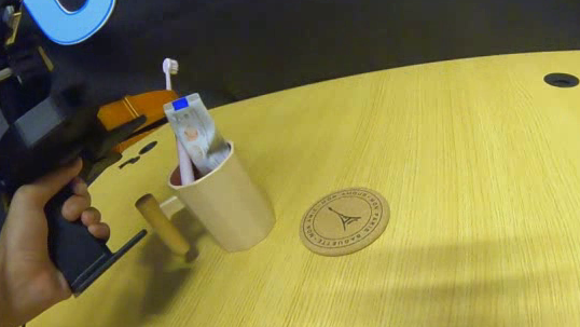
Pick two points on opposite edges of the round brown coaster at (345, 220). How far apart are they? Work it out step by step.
Real size ≈ 8.7 cm
Opposite edges: (301, 232), (387, 211)
Apparent size = √((387 - 301)² + (232 - 211)²) = 89 px
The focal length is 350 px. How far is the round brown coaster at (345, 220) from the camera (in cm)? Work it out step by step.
Depth = focal length · real size / apparent size = 350 · 8.7 / 89 = 34.2 cm
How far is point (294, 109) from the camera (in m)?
0.612
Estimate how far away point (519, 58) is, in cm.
49.6
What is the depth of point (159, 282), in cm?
34.4
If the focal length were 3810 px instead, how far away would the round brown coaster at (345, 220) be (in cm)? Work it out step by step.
Depth = focal length · real size / apparent size = 3810 · 8.7 / 89 = 372.4 cm
